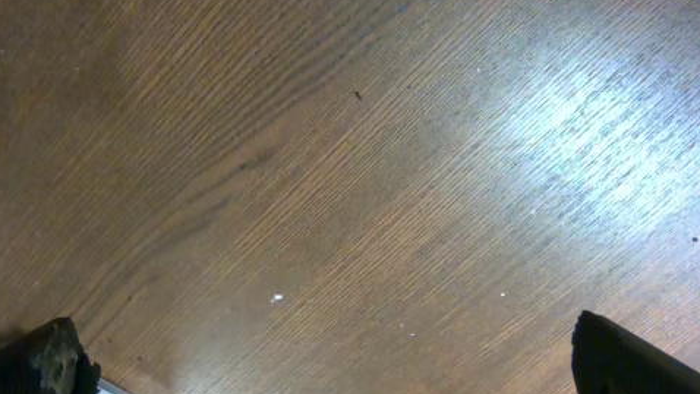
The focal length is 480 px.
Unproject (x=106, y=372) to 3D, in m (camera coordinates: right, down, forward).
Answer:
(-0.147, 0.106, 0.279)

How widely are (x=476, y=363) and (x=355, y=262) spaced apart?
0.369 ft

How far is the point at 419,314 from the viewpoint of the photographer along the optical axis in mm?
294

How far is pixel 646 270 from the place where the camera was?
305 millimetres

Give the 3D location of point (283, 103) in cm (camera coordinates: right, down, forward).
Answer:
(-3.3, -4.6, 23.1)

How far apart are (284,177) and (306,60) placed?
2.41 inches

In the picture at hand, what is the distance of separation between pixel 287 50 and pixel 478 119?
104mm

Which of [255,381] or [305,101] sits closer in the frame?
[305,101]

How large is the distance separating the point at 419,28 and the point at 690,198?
0.626 ft

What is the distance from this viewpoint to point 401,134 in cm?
24.7

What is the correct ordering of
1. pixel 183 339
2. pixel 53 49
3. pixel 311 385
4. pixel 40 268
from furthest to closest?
pixel 311 385
pixel 183 339
pixel 40 268
pixel 53 49

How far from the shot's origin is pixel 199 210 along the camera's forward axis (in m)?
0.247

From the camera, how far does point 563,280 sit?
299 millimetres

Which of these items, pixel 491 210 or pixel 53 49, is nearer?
pixel 53 49

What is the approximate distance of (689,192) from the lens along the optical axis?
286 millimetres

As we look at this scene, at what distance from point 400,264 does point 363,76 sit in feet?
0.359

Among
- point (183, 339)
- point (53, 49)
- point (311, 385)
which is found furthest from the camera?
point (311, 385)

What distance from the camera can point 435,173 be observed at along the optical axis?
10.17 inches

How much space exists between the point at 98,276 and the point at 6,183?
6.7 centimetres

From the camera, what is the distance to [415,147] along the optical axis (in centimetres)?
25.1

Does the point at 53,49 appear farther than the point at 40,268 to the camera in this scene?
No

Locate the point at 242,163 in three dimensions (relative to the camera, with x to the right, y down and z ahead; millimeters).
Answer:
(-55, -17, 240)

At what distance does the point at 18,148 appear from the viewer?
0.220 metres
